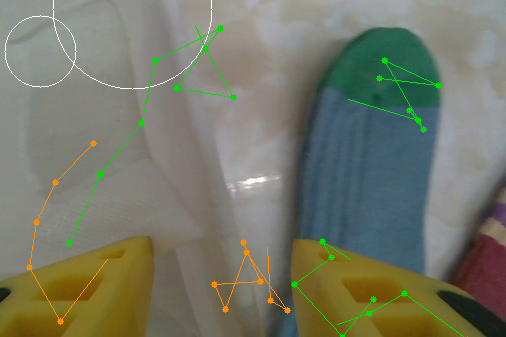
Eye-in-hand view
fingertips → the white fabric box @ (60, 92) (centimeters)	12
